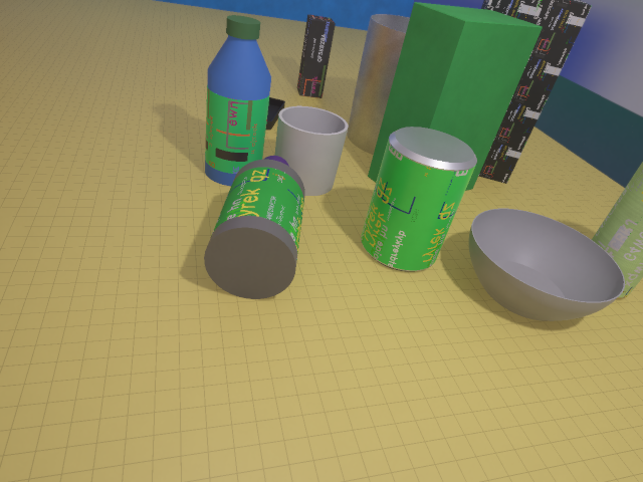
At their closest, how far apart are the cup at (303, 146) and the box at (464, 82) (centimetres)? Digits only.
4.8
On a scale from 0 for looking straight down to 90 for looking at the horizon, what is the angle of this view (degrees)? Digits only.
55
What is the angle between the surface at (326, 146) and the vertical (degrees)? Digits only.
1
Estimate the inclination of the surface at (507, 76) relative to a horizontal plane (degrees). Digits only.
90
